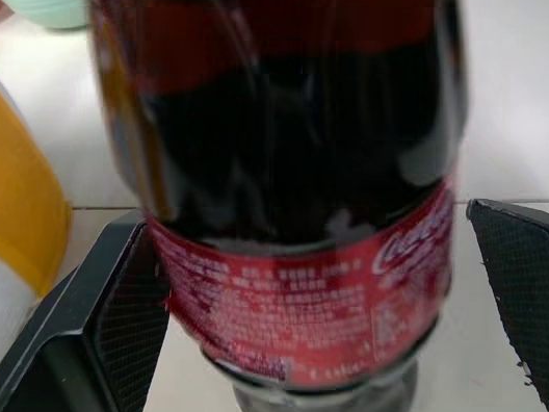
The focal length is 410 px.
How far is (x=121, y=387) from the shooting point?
0.207 ft

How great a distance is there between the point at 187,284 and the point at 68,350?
19 millimetres

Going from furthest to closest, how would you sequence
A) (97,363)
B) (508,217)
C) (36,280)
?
(36,280) → (508,217) → (97,363)

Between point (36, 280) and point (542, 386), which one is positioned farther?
point (36, 280)

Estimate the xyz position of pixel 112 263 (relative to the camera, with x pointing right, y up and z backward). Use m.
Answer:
(-0.026, -0.009, -0.064)

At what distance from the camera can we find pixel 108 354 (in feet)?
0.198

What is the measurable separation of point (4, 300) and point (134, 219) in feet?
0.350

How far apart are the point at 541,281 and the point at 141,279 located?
0.223 feet

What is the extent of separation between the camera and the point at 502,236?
3.28 inches

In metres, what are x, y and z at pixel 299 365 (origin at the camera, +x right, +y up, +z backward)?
(0.004, -0.025, -0.066)

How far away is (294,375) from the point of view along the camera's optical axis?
66mm

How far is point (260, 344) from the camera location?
66 millimetres

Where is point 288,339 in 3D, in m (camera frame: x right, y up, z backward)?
(0.002, -0.020, -0.063)

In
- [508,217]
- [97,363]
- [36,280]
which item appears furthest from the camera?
[36,280]

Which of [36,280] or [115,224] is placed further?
[36,280]

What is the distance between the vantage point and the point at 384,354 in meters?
0.070

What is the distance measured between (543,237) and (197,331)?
6.2 cm

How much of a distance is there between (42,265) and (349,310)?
0.498 feet

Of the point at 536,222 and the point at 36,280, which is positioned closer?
the point at 536,222

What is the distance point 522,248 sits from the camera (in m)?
0.078

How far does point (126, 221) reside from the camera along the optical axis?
0.239ft

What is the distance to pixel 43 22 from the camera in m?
0.342

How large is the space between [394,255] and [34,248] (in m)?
0.154
